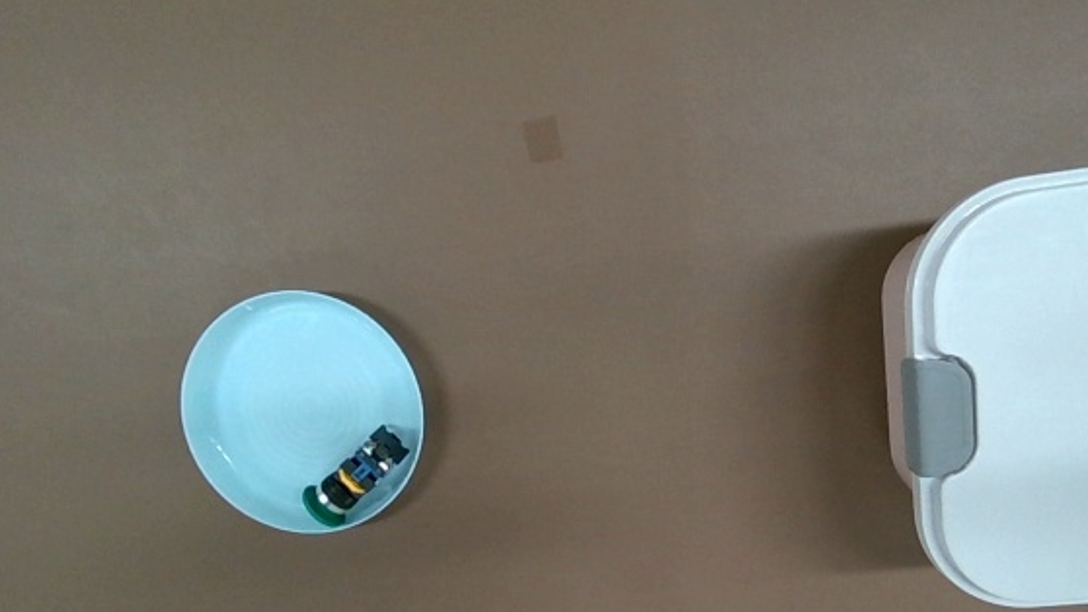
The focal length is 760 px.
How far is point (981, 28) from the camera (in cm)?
50.8
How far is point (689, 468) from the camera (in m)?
0.572
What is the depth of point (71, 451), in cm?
59.5
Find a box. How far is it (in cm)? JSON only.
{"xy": [1083, 406], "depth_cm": 40.0}
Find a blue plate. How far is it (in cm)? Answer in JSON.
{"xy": [285, 394], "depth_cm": 57.7}
